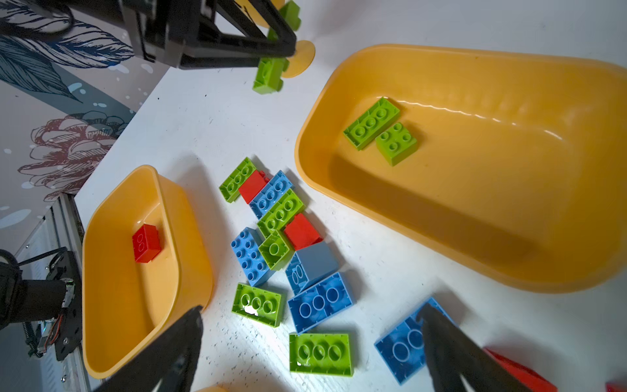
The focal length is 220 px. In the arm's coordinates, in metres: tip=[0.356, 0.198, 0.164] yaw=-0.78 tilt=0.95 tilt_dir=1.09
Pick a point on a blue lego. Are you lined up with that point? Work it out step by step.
Blue lego: at (245, 245)
Spot straight below the gripper: (368, 305)
Error right in the picture ≈ -0.138 m
Error up in the picture ≈ 0.063 m
Picture right, in the arm's axes = (cos(yaw), sin(yaw)) = (cos(-0.78), sin(-0.78)) = (0.711, -0.703)
Picture up, in the arm's axes = (-sin(yaw), cos(yaw)) = (0.703, 0.711)
Move = error right × picture right + error up × picture up = -0.138 × (0.711, -0.703) + 0.063 × (0.703, 0.711) = (-0.054, 0.142) m
Goal = tip + move = (0.356, 0.198) + (-0.054, 0.142) = (0.302, 0.340) m
Distance to move = √((-0.054)² + 0.142²) = 0.152 m
Lined up (within 0.02 m)? 0.152 ≥ 0.02, so no
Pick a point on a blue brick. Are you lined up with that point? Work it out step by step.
Blue brick: at (325, 298)
Spot straight below the gripper: (368, 305)
Error right in the picture ≈ -0.037 m
Error up in the picture ≈ 0.007 m
Picture right, in the arm's axes = (cos(yaw), sin(yaw)) = (cos(-0.78), sin(-0.78)) = (0.711, -0.703)
Picture up, in the arm's axes = (-sin(yaw), cos(yaw)) = (0.703, 0.711)
Move = error right × picture right + error up × picture up = -0.037 × (0.711, -0.703) + 0.007 × (0.703, 0.711) = (-0.021, 0.031) m
Goal = tip + move = (0.356, 0.198) + (-0.021, 0.031) = (0.335, 0.229) m
Distance to move = √((-0.021)² + 0.031²) = 0.037 m
Lined up (within 0.02 m)? 0.037 ≥ 0.02, so no
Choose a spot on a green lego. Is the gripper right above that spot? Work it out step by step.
Green lego: at (375, 120)
Spot straight below the gripper: (368, 305)
Error right in the picture ≈ 0.034 m
Error up in the picture ≈ 0.190 m
Picture right, in the arm's axes = (cos(yaw), sin(yaw)) = (cos(-0.78), sin(-0.78)) = (0.711, -0.703)
Picture up, in the arm's axes = (-sin(yaw), cos(yaw)) = (0.703, 0.711)
Move = error right × picture right + error up × picture up = 0.034 × (0.711, -0.703) + 0.190 × (0.703, 0.711) = (0.158, 0.111) m
Goal = tip + move = (0.356, 0.198) + (0.158, 0.111) = (0.514, 0.309) m
Distance to move = √(0.158² + 0.111²) = 0.193 m
Lined up (within 0.02 m)? 0.193 ≥ 0.02, so no
